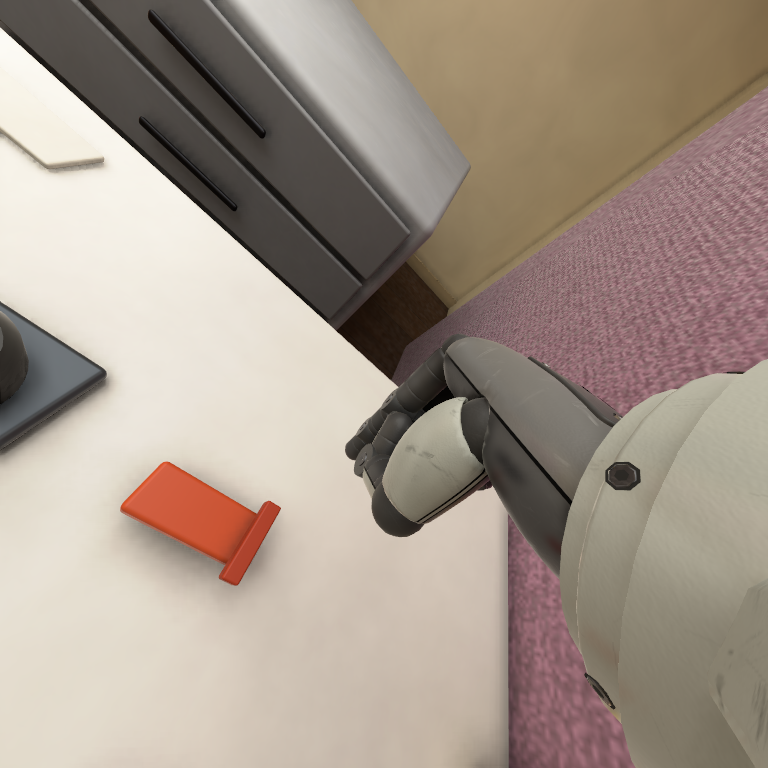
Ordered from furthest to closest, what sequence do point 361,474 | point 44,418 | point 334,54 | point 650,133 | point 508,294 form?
1. point 650,133
2. point 508,294
3. point 334,54
4. point 44,418
5. point 361,474

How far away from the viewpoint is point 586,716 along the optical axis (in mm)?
322

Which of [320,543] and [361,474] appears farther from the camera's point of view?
[320,543]

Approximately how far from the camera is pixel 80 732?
0.173 metres

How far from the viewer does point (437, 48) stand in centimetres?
166.8

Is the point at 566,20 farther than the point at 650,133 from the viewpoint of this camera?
No

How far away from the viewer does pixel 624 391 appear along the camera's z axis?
541 millimetres

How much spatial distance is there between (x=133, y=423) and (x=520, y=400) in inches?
12.04

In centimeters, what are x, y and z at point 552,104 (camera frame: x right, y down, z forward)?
(97.1, -161.0, 168.0)

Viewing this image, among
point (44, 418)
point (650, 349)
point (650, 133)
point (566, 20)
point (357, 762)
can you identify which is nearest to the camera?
point (44, 418)

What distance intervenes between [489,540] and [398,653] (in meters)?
0.238

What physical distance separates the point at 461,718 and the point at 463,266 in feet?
8.366

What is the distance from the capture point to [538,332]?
2.833 feet

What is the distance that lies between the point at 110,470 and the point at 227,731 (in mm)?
210

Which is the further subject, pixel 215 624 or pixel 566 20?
pixel 566 20

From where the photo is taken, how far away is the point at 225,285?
362 millimetres

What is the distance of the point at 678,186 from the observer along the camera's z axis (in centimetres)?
82.7

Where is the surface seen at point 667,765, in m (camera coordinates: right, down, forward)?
(0.028, 0.038, 0.029)

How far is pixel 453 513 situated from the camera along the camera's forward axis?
0.457 metres

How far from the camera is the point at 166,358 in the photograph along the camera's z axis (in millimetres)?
285

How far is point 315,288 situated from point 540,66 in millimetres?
1947

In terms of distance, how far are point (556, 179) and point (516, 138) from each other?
364mm

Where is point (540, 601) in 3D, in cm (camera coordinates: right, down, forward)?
(22.7, 31.6, 42.3)
